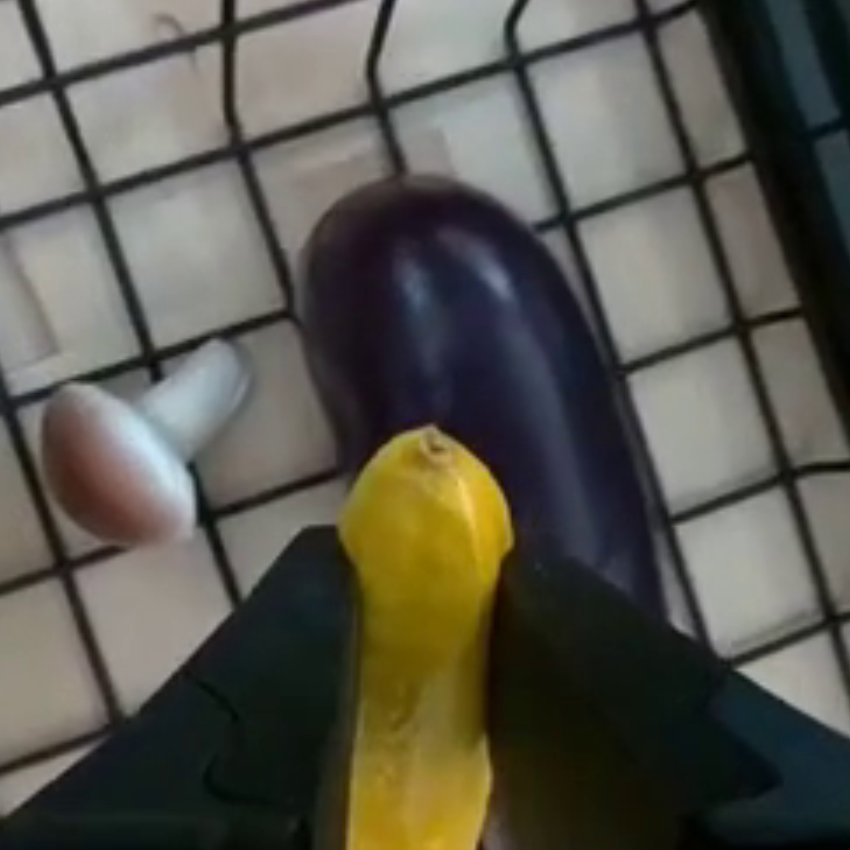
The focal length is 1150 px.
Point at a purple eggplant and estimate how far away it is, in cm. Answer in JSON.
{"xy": [449, 334], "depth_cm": 16.1}
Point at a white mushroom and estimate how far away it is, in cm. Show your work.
Position in the image: (120, 449)
Opposite edges: (140, 399), (181, 537)
Size in pixels = √((181 - 140)² + (537 - 399)²) = 144 px
Actual size ≈ 2.2 cm
Depth = focal length · actual size / size in pixels = 1150 · 2.2 / 144 = 17.6 cm
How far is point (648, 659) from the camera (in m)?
0.08
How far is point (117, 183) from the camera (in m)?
0.19
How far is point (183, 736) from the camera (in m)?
0.07
